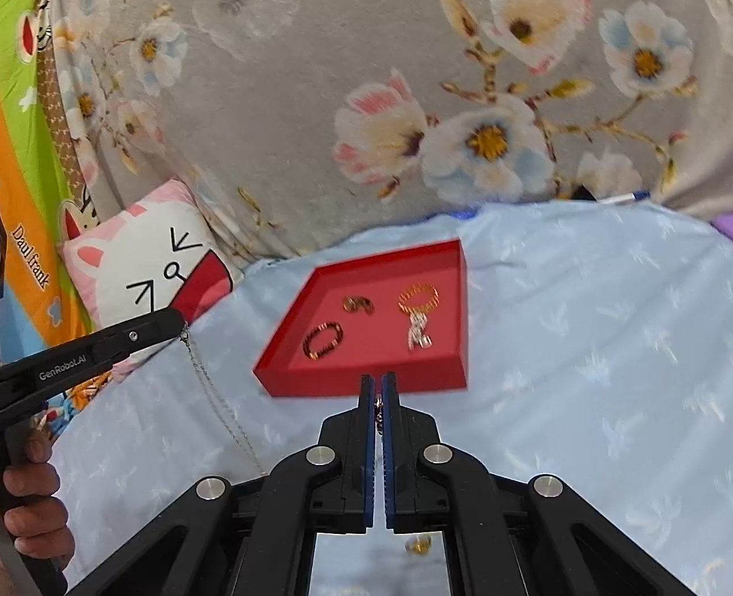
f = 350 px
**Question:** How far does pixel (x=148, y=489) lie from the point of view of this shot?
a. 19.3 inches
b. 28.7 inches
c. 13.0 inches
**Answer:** c

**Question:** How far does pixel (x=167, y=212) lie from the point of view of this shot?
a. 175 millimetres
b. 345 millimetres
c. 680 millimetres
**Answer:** c

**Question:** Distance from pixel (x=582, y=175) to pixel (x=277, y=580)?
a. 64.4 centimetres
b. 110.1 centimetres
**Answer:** a

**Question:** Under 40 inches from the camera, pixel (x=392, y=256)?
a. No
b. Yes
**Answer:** b

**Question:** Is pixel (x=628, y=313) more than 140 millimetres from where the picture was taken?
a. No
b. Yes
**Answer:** b

